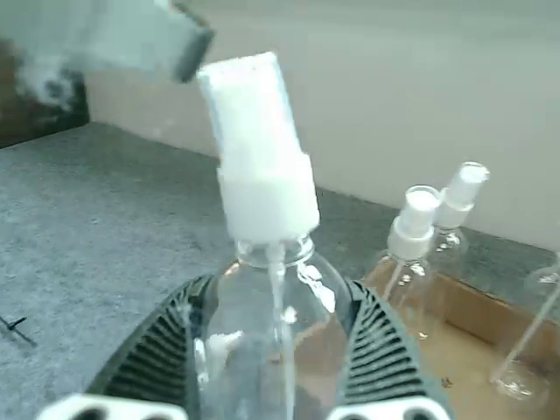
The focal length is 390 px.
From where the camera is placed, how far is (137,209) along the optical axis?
46.7 cm

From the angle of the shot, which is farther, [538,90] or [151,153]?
[151,153]

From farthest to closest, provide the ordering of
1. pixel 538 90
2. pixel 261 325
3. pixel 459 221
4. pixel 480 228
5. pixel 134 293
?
pixel 480 228 > pixel 538 90 > pixel 134 293 > pixel 459 221 > pixel 261 325

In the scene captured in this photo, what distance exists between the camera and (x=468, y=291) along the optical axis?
0.304 meters

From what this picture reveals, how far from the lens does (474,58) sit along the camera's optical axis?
1.279 feet

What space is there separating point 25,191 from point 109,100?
24.5 cm

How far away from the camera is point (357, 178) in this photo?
19.80 inches

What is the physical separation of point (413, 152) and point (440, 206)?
8.50 inches

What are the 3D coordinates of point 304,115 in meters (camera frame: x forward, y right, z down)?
(0.505, 0.019, -0.121)

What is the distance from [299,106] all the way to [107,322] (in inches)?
13.05

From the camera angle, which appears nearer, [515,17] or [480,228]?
[515,17]

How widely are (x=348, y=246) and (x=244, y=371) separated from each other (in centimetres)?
32.1

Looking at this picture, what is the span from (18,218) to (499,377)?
0.490 metres

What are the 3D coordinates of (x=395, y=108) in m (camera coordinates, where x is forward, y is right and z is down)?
(0.446, 0.120, -0.115)

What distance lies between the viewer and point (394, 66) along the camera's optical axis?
430 millimetres

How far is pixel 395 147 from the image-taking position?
464 mm

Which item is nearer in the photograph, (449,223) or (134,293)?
(449,223)

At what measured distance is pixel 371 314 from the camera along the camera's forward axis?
0.336 feet

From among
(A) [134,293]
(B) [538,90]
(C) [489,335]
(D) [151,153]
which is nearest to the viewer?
(C) [489,335]

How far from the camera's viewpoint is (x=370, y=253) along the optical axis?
40.6 cm

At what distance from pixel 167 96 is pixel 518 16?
468 mm

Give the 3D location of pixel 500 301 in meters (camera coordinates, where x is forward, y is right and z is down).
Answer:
(0.294, 0.156, 0.067)

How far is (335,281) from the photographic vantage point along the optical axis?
110 mm
